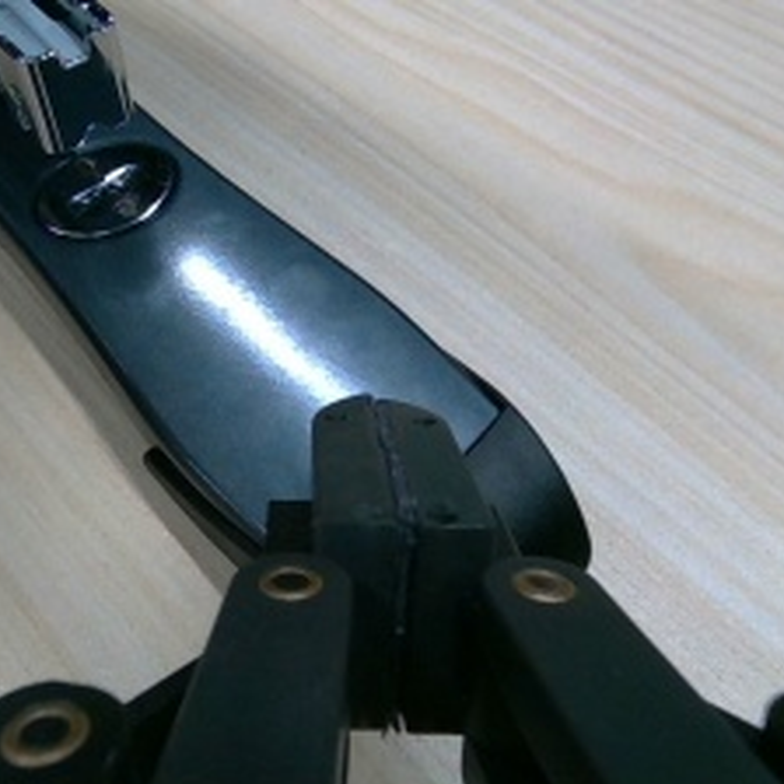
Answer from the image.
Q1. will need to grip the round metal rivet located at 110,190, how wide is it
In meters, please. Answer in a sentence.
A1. To fit around the round metal rivet located at 110,190, the fingers should spread 0.026 m.

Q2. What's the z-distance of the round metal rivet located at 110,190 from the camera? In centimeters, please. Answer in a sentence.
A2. Relative to the camera, the round metal rivet located at 110,190 sits at a depth of 14.3 cm.

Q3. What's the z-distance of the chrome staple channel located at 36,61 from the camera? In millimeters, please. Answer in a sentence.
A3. The chrome staple channel located at 36,61 appears at a camera distance of 121 mm.

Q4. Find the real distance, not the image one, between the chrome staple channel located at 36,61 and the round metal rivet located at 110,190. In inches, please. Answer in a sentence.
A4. The real-world distance between the chrome staple channel located at 36,61 and the round metal rivet located at 110,190 is approximately 1.1 in.

